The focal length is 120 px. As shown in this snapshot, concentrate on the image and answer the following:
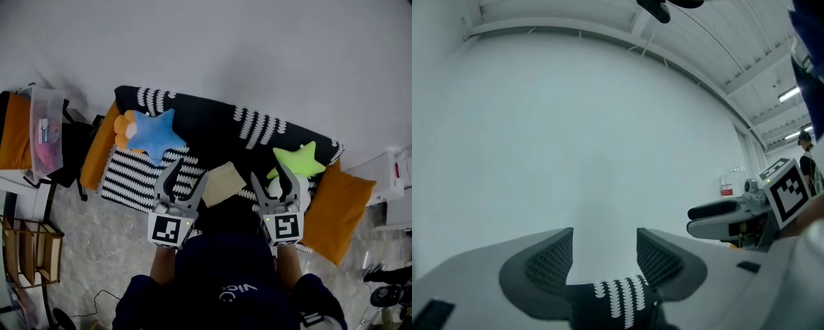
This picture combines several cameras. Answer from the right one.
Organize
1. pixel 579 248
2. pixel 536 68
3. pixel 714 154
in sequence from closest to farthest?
pixel 579 248 < pixel 536 68 < pixel 714 154

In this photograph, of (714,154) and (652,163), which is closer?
(652,163)

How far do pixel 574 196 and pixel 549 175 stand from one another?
154mm

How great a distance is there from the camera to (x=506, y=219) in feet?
1.295

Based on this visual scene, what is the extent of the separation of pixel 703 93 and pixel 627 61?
130.8 cm

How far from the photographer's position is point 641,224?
0.632 m

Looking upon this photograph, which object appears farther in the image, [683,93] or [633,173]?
[683,93]

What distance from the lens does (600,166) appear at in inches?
25.22

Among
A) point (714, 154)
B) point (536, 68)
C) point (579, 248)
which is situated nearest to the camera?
point (579, 248)

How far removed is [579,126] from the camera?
26.03 inches

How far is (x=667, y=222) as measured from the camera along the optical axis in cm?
70.1

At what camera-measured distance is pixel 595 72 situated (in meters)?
0.841

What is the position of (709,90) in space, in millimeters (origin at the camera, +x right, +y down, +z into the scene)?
(1426, -1158, 1536)

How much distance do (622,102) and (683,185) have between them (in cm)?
73.2

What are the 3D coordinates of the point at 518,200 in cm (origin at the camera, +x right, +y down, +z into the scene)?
(-45.3, 16.3, 44.0)

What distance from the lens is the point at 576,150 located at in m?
0.617

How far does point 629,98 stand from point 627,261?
1073 mm

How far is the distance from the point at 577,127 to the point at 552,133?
0.139 m

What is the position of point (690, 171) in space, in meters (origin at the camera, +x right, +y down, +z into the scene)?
(0.585, 0.051, 0.914)

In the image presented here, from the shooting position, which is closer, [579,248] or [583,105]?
[579,248]

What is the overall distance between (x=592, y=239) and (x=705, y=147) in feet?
4.183

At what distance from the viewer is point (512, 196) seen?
0.437 meters

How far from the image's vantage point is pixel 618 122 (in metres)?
0.769
